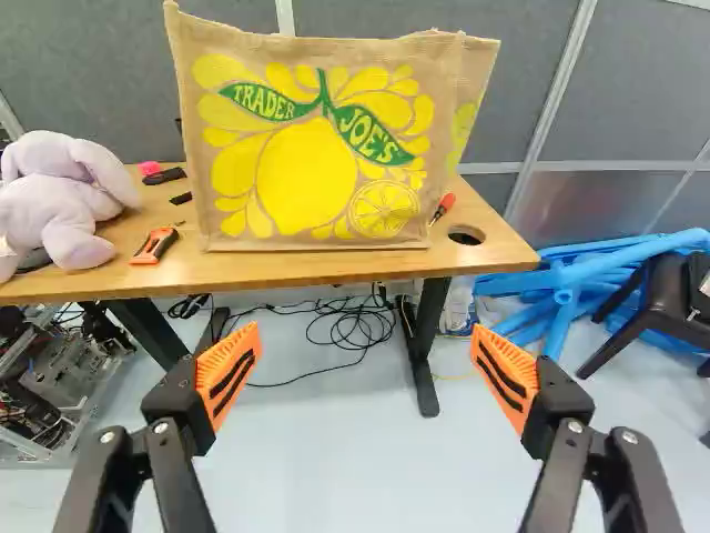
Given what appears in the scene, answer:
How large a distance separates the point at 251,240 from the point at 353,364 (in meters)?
0.775

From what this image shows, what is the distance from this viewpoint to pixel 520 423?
0.405 feet

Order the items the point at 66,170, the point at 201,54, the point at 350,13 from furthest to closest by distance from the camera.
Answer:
the point at 350,13 > the point at 66,170 > the point at 201,54

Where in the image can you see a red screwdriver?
[443,208]

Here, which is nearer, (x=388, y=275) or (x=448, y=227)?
(x=388, y=275)

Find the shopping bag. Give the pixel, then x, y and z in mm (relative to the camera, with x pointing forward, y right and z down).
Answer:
[305,167], at (448, -101, -185)

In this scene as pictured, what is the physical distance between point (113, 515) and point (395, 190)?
1.483ft

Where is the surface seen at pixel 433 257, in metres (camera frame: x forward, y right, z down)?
(0.488, 0.125, -0.035)

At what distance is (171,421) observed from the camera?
0.341 feet

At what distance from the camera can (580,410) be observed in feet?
0.364

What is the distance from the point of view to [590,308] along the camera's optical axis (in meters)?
1.204

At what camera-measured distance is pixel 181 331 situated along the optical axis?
1.253 metres

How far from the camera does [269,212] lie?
472 mm

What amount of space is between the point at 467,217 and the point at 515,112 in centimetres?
65.3

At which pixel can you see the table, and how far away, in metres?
(333, 268), 0.465 metres

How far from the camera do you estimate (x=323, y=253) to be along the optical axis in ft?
1.611

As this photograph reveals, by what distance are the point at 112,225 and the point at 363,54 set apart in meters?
0.601

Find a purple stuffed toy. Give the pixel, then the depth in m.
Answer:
[67,201], 0.439 m

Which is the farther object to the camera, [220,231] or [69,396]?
[69,396]

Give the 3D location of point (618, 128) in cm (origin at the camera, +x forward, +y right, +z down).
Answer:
(99.2, 98.1, -57.3)

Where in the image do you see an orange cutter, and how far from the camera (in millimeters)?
[155,245], 482 millimeters

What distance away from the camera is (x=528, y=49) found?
2.694 feet
